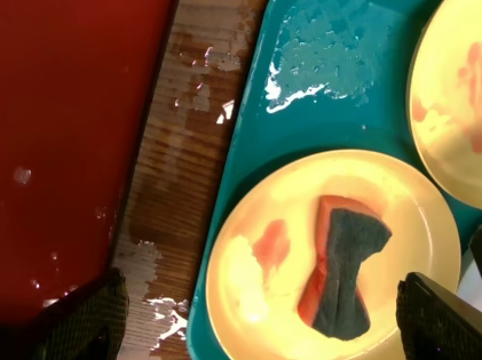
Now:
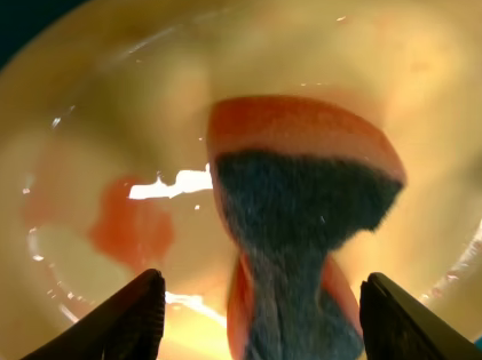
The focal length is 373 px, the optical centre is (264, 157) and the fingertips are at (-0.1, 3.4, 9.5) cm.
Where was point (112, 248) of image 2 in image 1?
[261, 255]
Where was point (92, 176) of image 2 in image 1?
[267, 217]
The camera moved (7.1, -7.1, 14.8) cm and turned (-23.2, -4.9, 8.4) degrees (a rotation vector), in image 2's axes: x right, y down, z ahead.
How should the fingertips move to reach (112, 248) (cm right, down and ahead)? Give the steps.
Same point in image 1: (261, 255)
Lens distortion: small
Without the rotation = (261, 255) rotated by (23.2, 4.9, -8.4) degrees = (296, 99)
Parallax in x = 296 - 112 = 184 px
Pixels from centre = 296 - 264 = 32 px
Depth = (focal length · move right - pixels from centre · move ahead) / parallax = (373 · 7.1 - 32 · 14.8) / 184 = (2648.3 - 473.6) / 184 = 2174.7 / 184 = 11.8 cm
Right of the camera = (x - centre x) · depth / focal length = (112 - 264) · 11.8 / 373 = -4.8 cm
Down from the camera = (y - centre y) · depth / focal length = (248 - 157) · 11.8 / 373 = 2.9 cm
From the fingertips = (right, down, depth) - fingertips = (-4.8, 2.9, 11.8) - (-0.1, 3.4, 9.5) = (-4.7, -0.5, 2.3) cm
Between the fingers? no
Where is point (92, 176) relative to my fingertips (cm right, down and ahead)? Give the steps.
Same point in image 1: (267, 217)
Lens distortion: small
Without the rotation = (267, 217) rotated by (23.2, 4.9, -8.4) degrees = (297, 60)
Parallax in x = 297 - 92 = 205 px
Pixels from centre = 297 - 264 = 33 px
Depth = (focal length · move right - pixels from centre · move ahead) / parallax = (373 · 7.1 - 33 · 14.8) / 205 = (2648.3 - 488.4) / 205 = 2159.9 / 205 = 10.5 cm
Right of the camera = (x - centre x) · depth / focal length = (92 - 264) · 10.5 / 373 = -4.8 cm
Down from the camera = (y - centre y) · depth / focal length = (176 - 157) · 10.5 / 373 = 0.5 cm
From the fingertips = (right, down, depth) - fingertips = (-4.8, 0.5, 10.5) - (-0.1, 3.4, 9.5) = (-4.7, -2.9, 1.0) cm
Between the fingers? no
